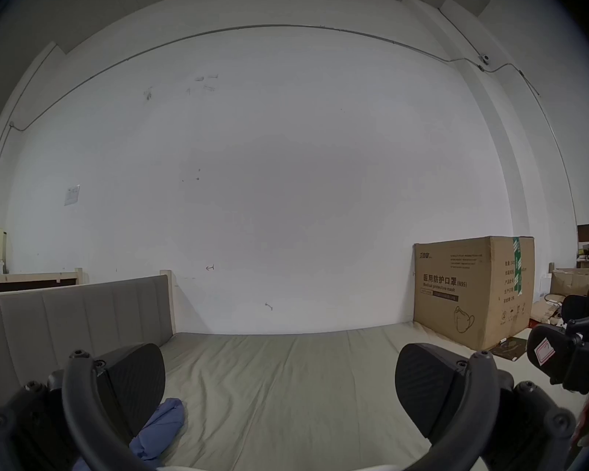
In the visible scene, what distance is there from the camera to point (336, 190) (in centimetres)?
122.8

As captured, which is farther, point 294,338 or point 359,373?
point 294,338

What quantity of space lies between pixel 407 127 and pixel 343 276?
1214 mm

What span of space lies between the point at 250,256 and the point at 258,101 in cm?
106.9

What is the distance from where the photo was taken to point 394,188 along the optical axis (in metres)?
1.258

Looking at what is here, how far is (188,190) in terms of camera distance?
116.4cm

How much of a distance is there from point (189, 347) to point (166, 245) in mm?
628

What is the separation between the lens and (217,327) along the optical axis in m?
1.087

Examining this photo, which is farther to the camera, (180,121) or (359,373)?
(180,121)

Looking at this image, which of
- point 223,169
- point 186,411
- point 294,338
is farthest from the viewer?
point 223,169

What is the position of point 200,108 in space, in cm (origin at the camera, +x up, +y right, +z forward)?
(93.3, -65.7, 123.5)

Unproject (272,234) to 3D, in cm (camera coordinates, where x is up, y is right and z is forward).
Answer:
(0.8, -12.4, 117.2)

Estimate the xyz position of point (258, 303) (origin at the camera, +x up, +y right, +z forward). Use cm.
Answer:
(-38.6, -20.3, 112.2)

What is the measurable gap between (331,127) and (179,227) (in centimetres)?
116.5

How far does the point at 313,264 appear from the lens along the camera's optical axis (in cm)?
117.0

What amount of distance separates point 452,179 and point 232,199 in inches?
63.69

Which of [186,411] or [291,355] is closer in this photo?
[186,411]

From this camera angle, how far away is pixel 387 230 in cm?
122.6

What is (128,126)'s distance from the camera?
1.183 meters

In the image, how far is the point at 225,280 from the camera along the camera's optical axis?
1123 millimetres

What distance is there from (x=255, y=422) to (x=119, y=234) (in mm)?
1404

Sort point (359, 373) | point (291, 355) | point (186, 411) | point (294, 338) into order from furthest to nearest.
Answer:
point (294, 338) → point (291, 355) → point (359, 373) → point (186, 411)

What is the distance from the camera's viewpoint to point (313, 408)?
45.0cm
